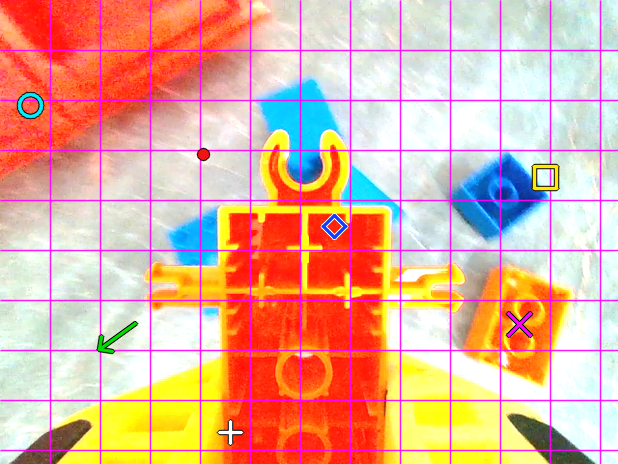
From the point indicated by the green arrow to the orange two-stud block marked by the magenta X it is 22 cm.
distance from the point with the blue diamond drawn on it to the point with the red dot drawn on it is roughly 17 cm
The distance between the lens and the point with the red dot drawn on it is 22 cm.
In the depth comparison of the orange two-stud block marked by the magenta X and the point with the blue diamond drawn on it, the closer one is the point with the blue diamond drawn on it.
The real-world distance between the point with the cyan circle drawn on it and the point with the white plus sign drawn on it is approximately 19 cm.
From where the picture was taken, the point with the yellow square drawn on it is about 21 cm away.
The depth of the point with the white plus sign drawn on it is 7 cm.
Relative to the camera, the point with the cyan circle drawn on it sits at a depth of 19 cm.
